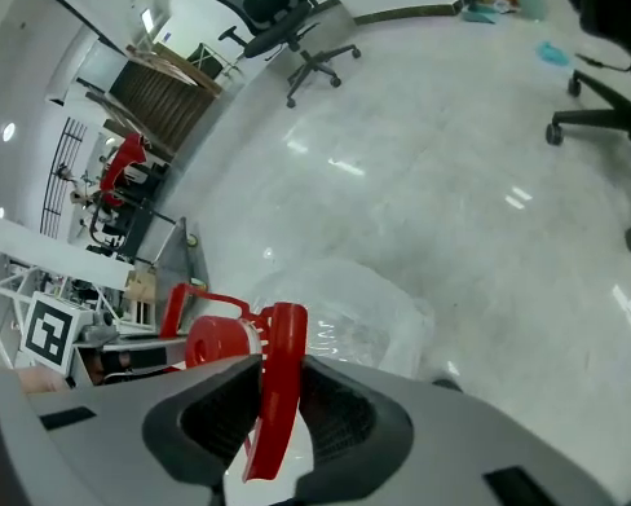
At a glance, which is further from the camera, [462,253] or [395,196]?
[395,196]

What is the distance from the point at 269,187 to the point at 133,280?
1602 mm

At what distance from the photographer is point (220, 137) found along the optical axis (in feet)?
4.80

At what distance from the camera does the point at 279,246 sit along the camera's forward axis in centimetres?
87.6

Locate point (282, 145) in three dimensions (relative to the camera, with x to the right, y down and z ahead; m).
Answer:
(-0.197, -0.702, 1.176)

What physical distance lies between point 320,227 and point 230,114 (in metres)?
1.45

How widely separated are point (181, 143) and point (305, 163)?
119.29 inches

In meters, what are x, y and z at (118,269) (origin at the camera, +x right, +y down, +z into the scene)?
(-2.134, 0.166, 1.487)

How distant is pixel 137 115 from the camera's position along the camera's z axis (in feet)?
8.90

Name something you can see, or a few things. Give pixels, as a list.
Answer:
- red handle (281, 373)
- cap (212, 344)

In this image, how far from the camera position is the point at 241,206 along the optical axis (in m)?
1.22

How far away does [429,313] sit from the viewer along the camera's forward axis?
1.586 feet

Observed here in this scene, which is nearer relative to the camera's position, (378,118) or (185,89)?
(378,118)

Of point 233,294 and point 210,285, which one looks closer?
point 233,294

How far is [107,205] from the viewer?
6.375 feet

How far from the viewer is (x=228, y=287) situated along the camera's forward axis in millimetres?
1001

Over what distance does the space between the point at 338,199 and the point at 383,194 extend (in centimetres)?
18.1

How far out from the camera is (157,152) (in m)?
2.38
